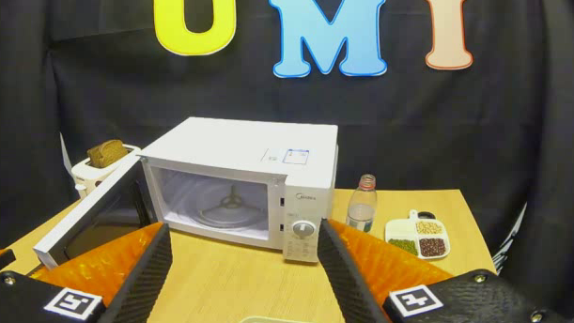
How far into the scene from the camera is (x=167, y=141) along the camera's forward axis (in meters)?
0.65

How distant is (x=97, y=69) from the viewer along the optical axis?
0.88 metres

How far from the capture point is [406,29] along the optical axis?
773 millimetres

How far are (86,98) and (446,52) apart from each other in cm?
124.2

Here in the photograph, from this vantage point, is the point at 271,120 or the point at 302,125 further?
the point at 271,120

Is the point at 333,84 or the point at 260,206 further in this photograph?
the point at 333,84

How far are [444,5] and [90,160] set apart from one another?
1158mm

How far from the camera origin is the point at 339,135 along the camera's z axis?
37.03 inches

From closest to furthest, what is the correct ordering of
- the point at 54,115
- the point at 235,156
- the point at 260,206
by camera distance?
the point at 235,156
the point at 260,206
the point at 54,115

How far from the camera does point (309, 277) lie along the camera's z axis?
0.59m

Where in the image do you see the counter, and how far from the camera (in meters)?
[223, 283], 0.567 meters

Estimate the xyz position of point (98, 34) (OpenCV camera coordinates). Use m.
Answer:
(-0.670, -0.491, 0.824)

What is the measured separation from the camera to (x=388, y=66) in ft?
2.72

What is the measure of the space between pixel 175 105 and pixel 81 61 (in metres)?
0.42

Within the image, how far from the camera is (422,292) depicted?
0.280ft

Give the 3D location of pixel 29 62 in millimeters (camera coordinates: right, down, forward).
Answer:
(-936, -360, 743)

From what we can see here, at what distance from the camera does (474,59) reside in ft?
2.52

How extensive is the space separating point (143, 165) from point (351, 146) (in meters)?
0.63
